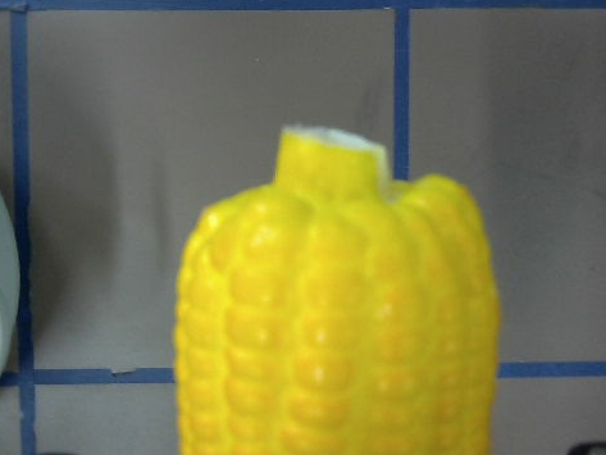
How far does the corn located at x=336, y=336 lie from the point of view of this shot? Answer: ~4.0 in.
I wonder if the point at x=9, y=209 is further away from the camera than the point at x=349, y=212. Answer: Yes.
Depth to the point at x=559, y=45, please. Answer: ~15.0 in.
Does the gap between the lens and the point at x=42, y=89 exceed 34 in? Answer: No.
